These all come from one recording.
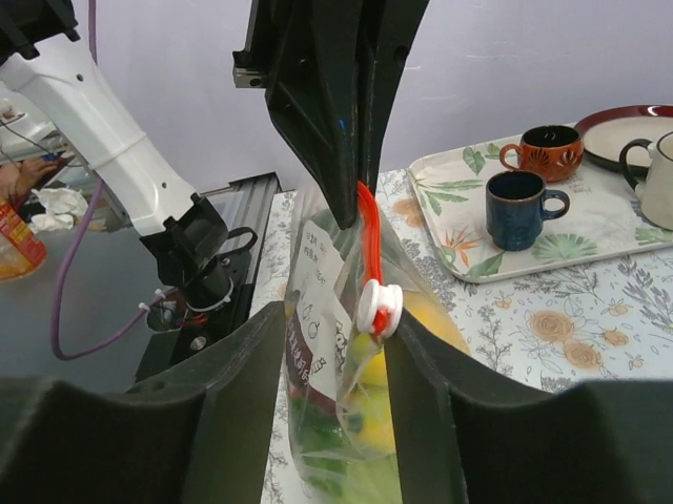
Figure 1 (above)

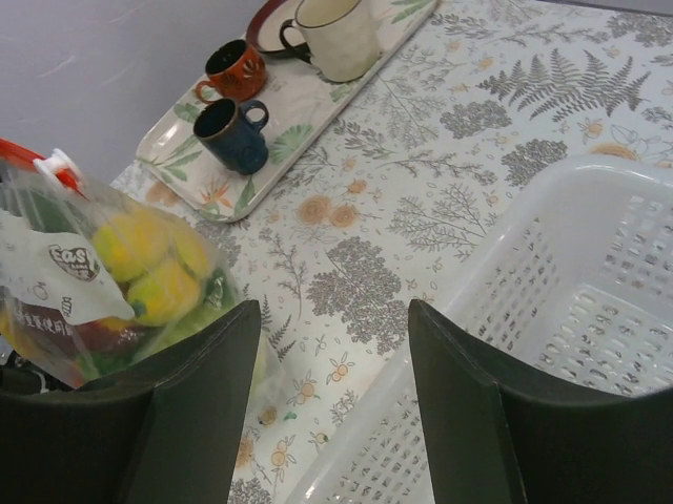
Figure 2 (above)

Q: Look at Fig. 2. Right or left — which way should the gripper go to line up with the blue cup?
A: left
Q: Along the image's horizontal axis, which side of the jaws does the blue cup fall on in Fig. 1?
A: right
